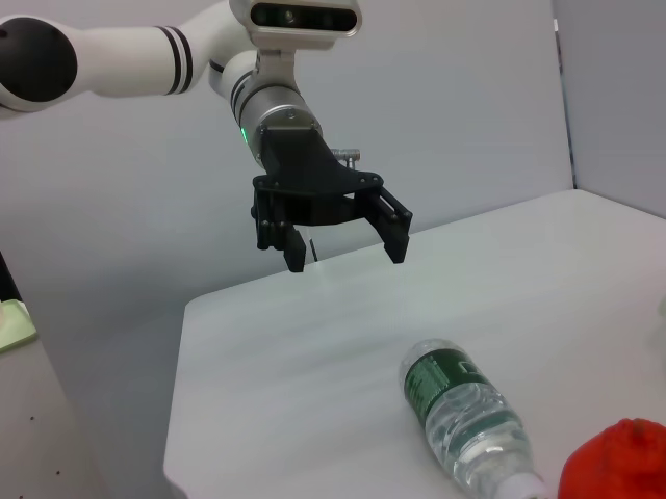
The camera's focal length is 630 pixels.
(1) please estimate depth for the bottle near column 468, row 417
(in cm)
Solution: 40.4 centimeters
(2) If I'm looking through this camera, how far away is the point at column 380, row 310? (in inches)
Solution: 28.0 inches
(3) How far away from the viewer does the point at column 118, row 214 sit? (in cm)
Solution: 83.5 centimeters
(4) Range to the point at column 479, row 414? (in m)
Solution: 0.403 meters
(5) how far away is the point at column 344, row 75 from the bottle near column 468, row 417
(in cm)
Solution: 54.9 centimeters
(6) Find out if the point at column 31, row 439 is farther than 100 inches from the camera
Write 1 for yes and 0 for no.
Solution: 0
